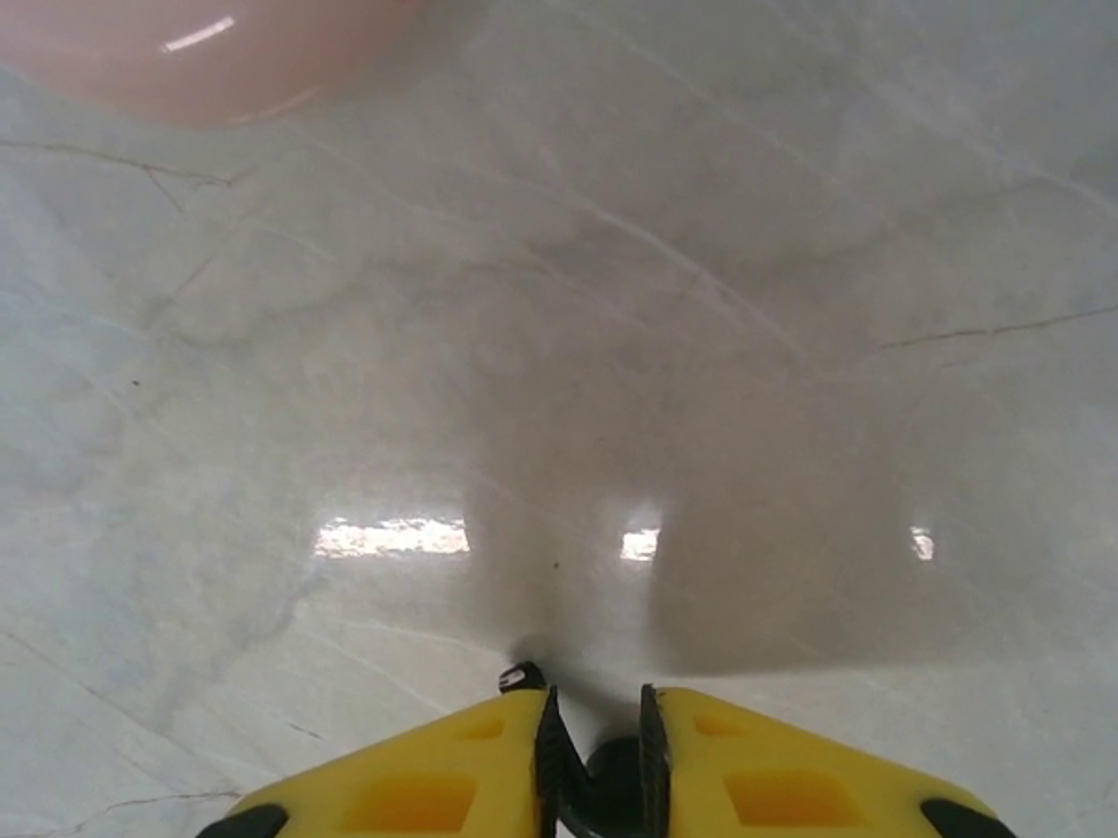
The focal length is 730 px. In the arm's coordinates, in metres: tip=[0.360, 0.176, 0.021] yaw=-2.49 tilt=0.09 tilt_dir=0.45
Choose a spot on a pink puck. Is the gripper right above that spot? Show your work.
Pink puck: pixel (187, 47)
Spot straight below the gripper: (604, 675)
Error right in the image ≈ -0.040 m
Error up in the image ≈ 0.077 m
Image right, in the arm's axes = (cos(yaw), sin(yaw)) = (cos(-2.49), sin(-2.49)) = (-0.795, -0.606)
Image up, in the arm's axes = (-sin(yaw), cos(yaw)) = (0.606, -0.795)
Move = error right * image right + error up * image up = -0.040 * (-0.795, -0.606) + 0.077 * (0.606, -0.795) = (0.078, -0.037) m
New position = tip + move = (0.360, 0.176) + (0.078, -0.037) = (0.438, 0.139) m
Length of the move = sqrt(0.078^2 + (-0.037)^2) = 0.086 m
Lined up (within 0.02 m)? 0.086 >= 0.02, so no
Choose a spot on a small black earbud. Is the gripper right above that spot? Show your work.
Small black earbud: pixel (608, 803)
Spot straight below the gripper: (604, 675)
Error right in the image ≈ 0.000 m
Error up in the image ≈ -0.016 m
Image right, in the arm's axes = (cos(yaw), sin(yaw)) = (cos(-2.49), sin(-2.49)) = (-0.795, -0.606)
Image up, in the arm's axes = (-sin(yaw), cos(yaw)) = (0.606, -0.795)
Move = error right * image right + error up * image up = 0.000 * (-0.795, -0.606) + (-0.016) * (0.606, -0.795) = (-0.010, 0.013) m
New position = tip + move = (0.360, 0.176) + (-0.010, 0.013) = (0.350, 0.189) m
Length of the move = sqrt((-0.010)^2 + 0.013^2) = 0.016 m
Lined up (within 0.02 m)? 0.016 < 0.02, so yes
